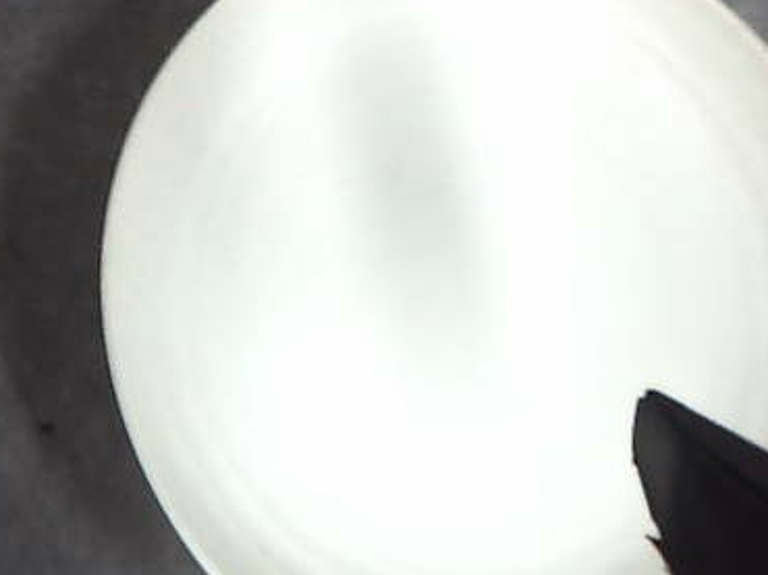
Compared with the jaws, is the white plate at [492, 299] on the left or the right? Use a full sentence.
In the photo, the white plate is found to the right of the gripper.
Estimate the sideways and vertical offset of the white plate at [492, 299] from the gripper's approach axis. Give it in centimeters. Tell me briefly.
It's 5.5 cm right and 4.7 cm down.
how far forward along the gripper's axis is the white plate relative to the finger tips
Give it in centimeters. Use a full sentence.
The forward distance from the fingertips along the approach axis to the white plate is 12.9 cm.
